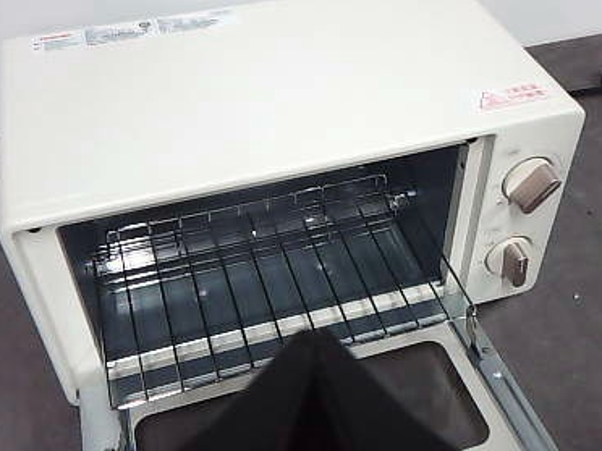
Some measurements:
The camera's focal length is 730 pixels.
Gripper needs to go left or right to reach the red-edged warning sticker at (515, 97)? Right!
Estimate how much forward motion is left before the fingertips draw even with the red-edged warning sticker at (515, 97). The red-edged warning sticker at (515, 97) is 35.9 centimeters ahead.
